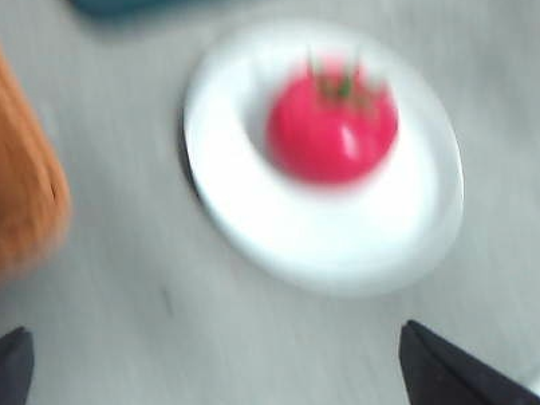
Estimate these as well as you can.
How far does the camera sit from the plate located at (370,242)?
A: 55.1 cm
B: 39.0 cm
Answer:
B: 39.0 cm
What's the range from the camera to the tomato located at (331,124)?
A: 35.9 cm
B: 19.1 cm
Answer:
A: 35.9 cm
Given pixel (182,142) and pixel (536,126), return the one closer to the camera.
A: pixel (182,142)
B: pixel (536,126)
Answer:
A: pixel (182,142)
